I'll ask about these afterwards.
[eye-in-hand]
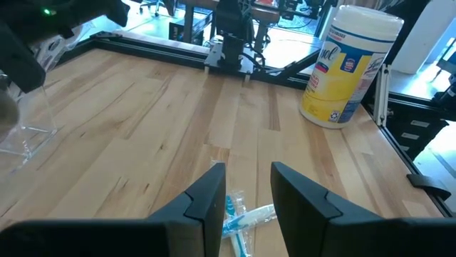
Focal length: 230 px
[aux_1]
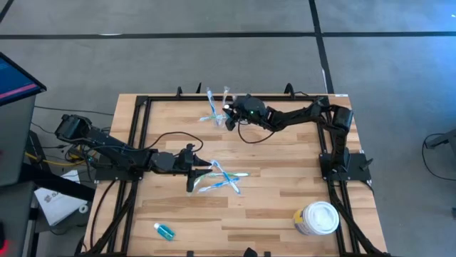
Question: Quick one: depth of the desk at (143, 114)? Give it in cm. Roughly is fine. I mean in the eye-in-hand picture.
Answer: Approx. 40 cm.

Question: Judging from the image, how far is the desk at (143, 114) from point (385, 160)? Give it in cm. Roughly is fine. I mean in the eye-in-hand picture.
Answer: Approx. 44 cm.

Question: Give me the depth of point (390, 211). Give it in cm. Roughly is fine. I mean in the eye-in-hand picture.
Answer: Approx. 32 cm.

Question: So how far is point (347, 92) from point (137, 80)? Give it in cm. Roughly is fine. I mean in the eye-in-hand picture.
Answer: Approx. 42 cm.

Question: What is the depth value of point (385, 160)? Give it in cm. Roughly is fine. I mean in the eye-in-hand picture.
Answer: Approx. 41 cm.

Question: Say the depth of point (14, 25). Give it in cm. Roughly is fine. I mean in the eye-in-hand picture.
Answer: Approx. 20 cm.

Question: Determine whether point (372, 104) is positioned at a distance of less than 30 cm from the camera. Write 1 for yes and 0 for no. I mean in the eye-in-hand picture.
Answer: 0

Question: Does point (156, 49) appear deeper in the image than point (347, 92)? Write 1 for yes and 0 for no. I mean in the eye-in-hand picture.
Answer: 1

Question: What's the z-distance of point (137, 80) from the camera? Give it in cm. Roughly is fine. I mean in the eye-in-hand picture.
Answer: Approx. 50 cm.

